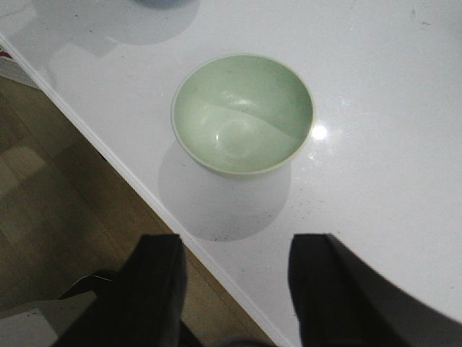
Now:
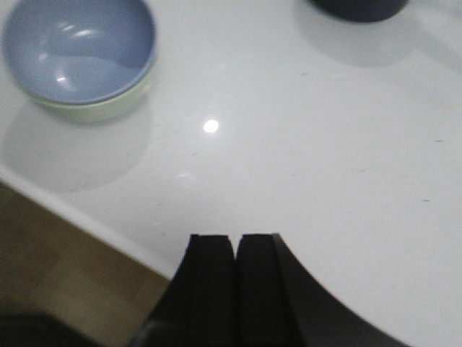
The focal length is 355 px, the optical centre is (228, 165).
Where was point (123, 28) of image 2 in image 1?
[281, 103]
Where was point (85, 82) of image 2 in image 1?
[233, 149]
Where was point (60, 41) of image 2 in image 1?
[220, 107]
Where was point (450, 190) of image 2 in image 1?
out of view
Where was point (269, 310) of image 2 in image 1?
on the gripper
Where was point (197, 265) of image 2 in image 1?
on the gripper
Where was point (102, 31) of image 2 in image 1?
[259, 101]
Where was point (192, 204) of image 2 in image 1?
hidden
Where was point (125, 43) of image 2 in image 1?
[279, 117]
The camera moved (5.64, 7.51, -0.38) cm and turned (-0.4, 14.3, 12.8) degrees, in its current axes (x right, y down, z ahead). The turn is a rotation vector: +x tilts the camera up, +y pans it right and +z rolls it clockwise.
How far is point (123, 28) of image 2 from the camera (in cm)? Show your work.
Match in image 1: (281, 103)
Lens distortion: small
With the camera's turn undone = (281, 103) rotated by (0.4, -14.3, -12.8) degrees = (177, 100)
Parallax in y = 100 - 28 = 72 px
Pixels from centre = 100 - 165 = -65 px
Depth = (focal length * move down - pixels from centre * move ahead) / parallax = (355 * 7.51 - (-65) * (-0.38)) / 72 = (2666.05 - 24.7) / 72 = 2641.35 / 72 = 36.7 cm
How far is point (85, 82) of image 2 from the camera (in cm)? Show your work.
Match in image 1: (233, 149)
Lens distortion: small
With the camera's turn undone = (233, 149) rotated by (0.4, -14.3, -12.8) degrees = (139, 155)
Parallax in y = 155 - 82 = 73 px
Pixels from centre = 155 - 165 = -10 px
Depth = (focal length * move down - pixels from centre * move ahead) / parallax = (355 * 7.51 - (-10) * (-0.38)) / 73 = (2666.05 - 3.8) / 73 = 2662.25 / 73 = 36.5 cm
